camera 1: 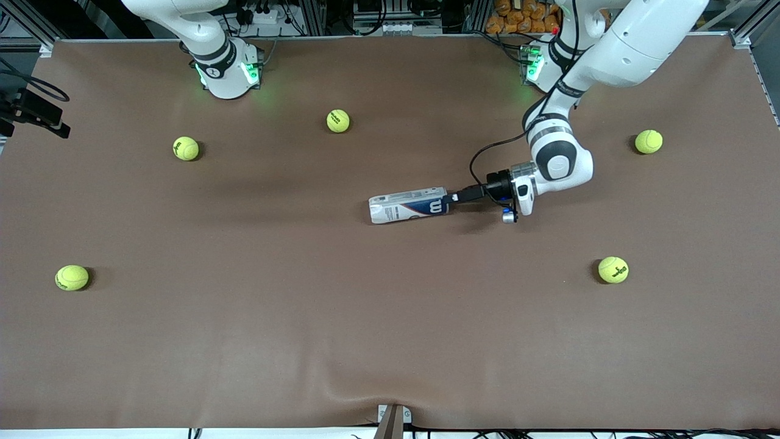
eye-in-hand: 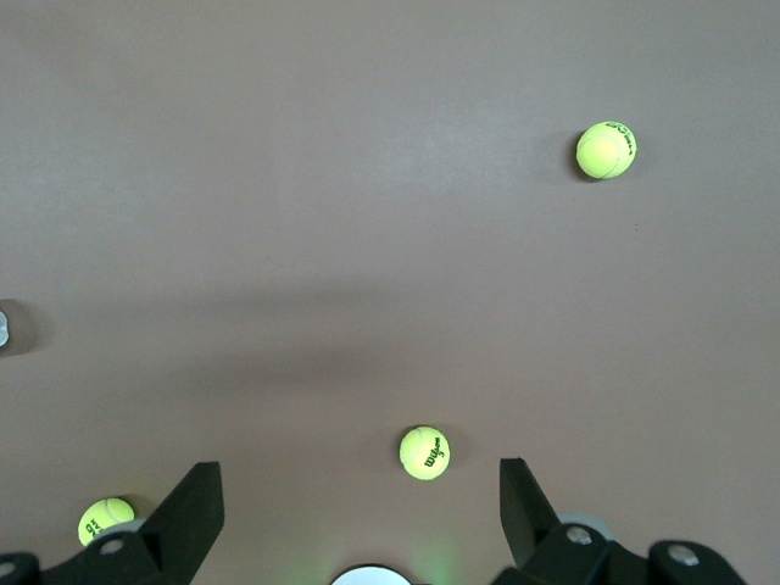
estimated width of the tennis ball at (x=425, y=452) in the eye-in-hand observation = 6.9 cm
